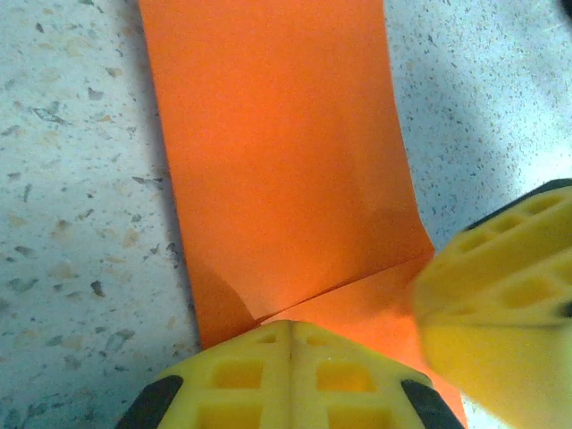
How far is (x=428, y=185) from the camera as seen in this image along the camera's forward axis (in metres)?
0.148

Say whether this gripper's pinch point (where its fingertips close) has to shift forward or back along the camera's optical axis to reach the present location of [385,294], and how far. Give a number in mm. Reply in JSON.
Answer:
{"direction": "forward", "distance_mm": 29}

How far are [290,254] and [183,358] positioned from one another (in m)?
0.040

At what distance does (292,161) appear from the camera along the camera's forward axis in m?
0.107

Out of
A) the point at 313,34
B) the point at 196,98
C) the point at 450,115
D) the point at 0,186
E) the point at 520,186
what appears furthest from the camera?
the point at 520,186

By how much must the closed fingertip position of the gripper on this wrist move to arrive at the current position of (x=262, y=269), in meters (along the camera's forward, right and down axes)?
(0.003, -0.008, -0.019)

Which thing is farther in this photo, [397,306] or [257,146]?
[397,306]

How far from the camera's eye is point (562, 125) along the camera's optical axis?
26.0cm

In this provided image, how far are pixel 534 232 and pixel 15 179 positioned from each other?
0.431 feet

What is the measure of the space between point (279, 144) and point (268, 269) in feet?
0.122

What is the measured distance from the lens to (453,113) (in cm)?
16.8

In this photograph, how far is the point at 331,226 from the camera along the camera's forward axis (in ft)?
0.368

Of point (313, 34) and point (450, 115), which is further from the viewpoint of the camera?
point (450, 115)

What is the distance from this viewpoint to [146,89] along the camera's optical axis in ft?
0.277

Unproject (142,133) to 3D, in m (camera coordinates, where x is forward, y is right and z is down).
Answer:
(0.083, -0.034, -0.019)

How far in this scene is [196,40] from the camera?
0.091m

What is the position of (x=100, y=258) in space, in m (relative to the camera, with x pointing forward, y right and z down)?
(0.075, -0.040, 0.010)

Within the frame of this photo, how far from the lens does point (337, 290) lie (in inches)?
4.32

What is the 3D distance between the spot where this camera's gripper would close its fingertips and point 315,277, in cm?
2.1

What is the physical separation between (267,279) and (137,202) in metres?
0.040

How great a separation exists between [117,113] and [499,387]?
107 millimetres

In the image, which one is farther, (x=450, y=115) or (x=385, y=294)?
(x=450, y=115)

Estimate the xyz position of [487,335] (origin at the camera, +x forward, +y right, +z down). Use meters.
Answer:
(0.076, 0.045, 0.027)

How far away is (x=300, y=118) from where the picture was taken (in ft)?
0.362

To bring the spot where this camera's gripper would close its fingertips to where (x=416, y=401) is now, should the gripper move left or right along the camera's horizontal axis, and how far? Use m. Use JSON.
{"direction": "right", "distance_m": 0.020}

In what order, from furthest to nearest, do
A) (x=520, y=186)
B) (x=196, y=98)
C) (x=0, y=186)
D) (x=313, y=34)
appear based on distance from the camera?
1. (x=520, y=186)
2. (x=313, y=34)
3. (x=196, y=98)
4. (x=0, y=186)

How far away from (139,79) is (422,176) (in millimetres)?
113
